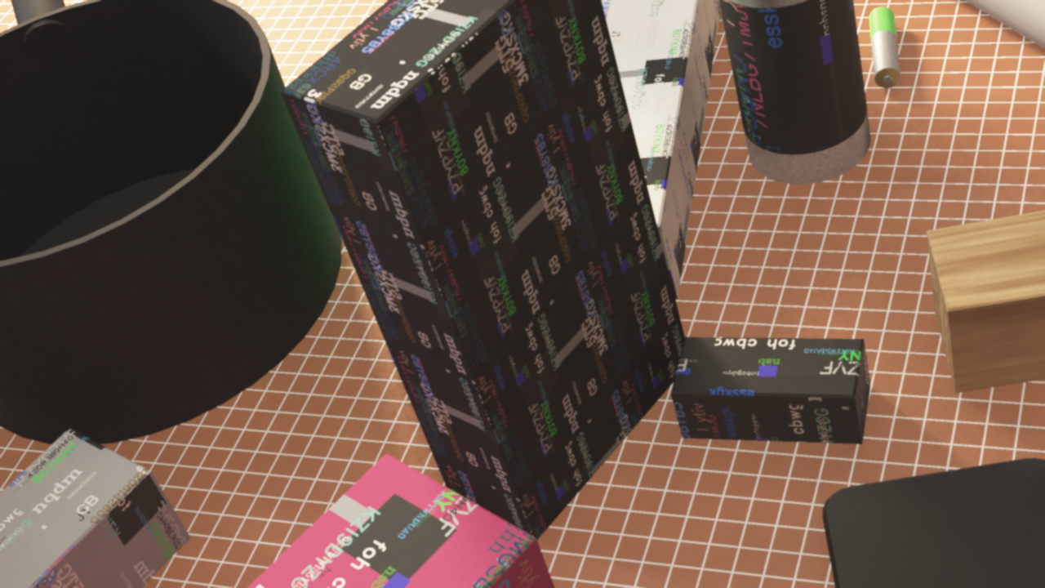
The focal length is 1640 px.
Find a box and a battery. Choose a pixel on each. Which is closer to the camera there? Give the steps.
Box: pixel (498, 235), depth ≈ 47.8 cm
Battery: pixel (884, 47), depth ≈ 67.3 cm
Depths: 47.8 < 67.3
Closer: box
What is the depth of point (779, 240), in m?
0.620
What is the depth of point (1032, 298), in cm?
51.5
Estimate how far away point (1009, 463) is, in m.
0.508
